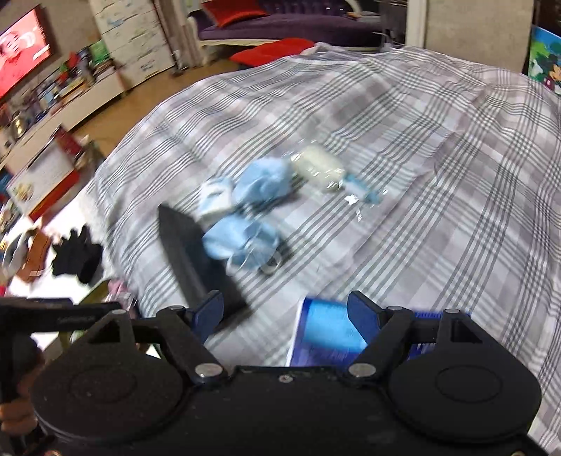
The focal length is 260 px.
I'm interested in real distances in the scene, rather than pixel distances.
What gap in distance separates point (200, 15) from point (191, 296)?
2.171 metres

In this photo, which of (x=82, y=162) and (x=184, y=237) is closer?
(x=184, y=237)

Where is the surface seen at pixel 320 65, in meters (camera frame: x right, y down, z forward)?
(0.082, -0.406, 0.540)

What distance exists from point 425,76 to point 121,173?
70.1cm

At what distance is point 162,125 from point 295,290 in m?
0.497

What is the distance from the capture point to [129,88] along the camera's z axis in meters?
1.899

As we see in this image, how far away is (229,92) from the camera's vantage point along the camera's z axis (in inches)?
20.87

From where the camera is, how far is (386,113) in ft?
1.448

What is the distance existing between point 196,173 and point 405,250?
1.111 ft

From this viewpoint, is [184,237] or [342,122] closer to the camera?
[184,237]

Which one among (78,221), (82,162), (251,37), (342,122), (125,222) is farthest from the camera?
(251,37)

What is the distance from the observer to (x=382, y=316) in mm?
92

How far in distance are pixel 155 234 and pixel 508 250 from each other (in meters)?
0.500

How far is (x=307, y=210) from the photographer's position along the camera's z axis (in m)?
0.340

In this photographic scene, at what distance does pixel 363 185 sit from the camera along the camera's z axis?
0.328 m

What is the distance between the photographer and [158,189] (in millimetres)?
407

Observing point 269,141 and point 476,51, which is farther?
point 476,51

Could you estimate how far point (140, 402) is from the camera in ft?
0.131

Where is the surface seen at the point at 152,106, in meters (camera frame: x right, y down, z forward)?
(-0.995, -0.932, 1.592)

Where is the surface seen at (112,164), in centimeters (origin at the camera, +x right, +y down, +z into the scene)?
(-42.0, -16.2, 51.2)

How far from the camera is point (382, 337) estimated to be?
0.071 meters

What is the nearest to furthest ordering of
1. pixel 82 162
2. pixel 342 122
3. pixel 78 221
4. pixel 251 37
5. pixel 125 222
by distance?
pixel 125 222 → pixel 342 122 → pixel 78 221 → pixel 82 162 → pixel 251 37

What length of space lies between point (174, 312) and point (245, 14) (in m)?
2.075
